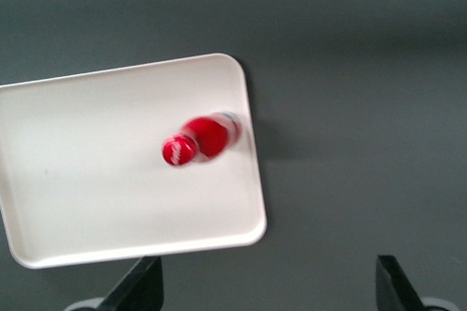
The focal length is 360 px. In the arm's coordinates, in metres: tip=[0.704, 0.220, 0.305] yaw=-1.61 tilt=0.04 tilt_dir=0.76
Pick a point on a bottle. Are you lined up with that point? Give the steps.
Bottle: pixel (207, 134)
Where the gripper would land: (288, 153)
Gap right in the picture ≈ -0.074 m
Gap up in the picture ≈ 0.037 m
Picture right, in the arm's axes = (cos(yaw), sin(yaw)) = (cos(-1.61), sin(-1.61)) = (-0.039, -0.999)
Picture up, in the arm's axes = (-sin(yaw), cos(yaw)) = (0.999, -0.039)
Move = gap right × picture right + gap up × picture up = -0.074 × (-0.039, -0.999) + 0.037 × (0.999, -0.039) = (0.040, 0.072) m
Goal = tip + move = (0.704, 0.220) + (0.040, 0.072) = (0.744, 0.292) m
Length of the move = √(0.040² + 0.072²) = 0.082 m
Lined up (within 0.02 m)? 0.082 ≥ 0.02, so no
